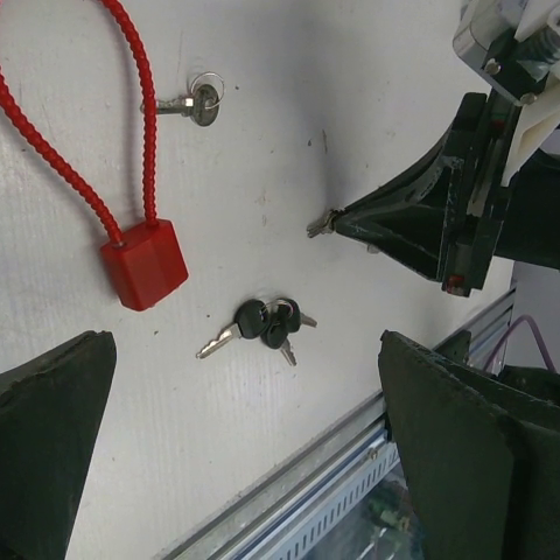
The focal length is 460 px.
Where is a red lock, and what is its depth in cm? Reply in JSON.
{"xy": [145, 267], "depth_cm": 20.0}
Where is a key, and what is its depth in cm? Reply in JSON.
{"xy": [251, 317], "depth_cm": 27.7}
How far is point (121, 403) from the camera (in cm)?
23.0
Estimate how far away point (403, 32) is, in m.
0.33
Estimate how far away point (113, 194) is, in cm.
20.2
